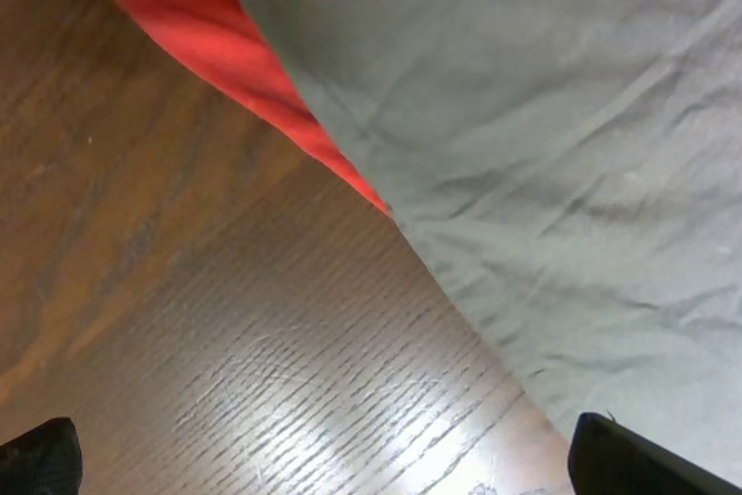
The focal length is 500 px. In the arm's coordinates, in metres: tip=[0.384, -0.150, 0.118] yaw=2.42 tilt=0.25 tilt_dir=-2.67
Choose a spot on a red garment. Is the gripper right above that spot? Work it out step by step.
Red garment: pixel (205, 29)
Where the gripper would land: (295, 298)
Offset right in the picture: about -0.033 m
Offset up in the picture: about 0.106 m
Picture right, in the arm's axes = (cos(yaw), sin(yaw)) = (cos(2.42), sin(2.42)) = (-0.751, 0.661)
Picture up, in the arm's axes = (-sin(yaw), cos(yaw)) = (-0.661, -0.751)
Move = offset right * picture right + offset up * picture up = -0.033 * (-0.751, 0.661) + 0.106 * (-0.661, -0.751) = (-0.045, -0.101) m
Target = tip + move = (0.384, -0.150) + (-0.045, -0.101) = (0.339, -0.251) m
Distance to move = sqrt((-0.045)^2 + (-0.101)^2) = 0.111 m
Lined up (within 0.02 m)? 0.111 >= 0.02, so no
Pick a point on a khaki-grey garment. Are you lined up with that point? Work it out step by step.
Khaki-grey garment: pixel (576, 136)
Where the gripper would land: (295, 298)
Offset right in the picture: about 0.109 m
Offset up in the picture: about 0.069 m
Picture right, in the arm's axes = (cos(yaw), sin(yaw)) = (cos(2.42), sin(2.42)) = (-0.751, 0.661)
Picture up, in the arm's axes = (-sin(yaw), cos(yaw)) = (-0.661, -0.751)
Move = offset right * picture right + offset up * picture up = 0.109 * (-0.751, 0.661) + 0.069 * (-0.661, -0.751) = (-0.127, 0.020) m
Target = tip + move = (0.384, -0.150) + (-0.127, 0.020) = (0.257, -0.130) m
Distance to move = sqrt((-0.127)^2 + 0.020^2) = 0.129 m
Lined up (within 0.02 m)? 0.129 >= 0.02, so no
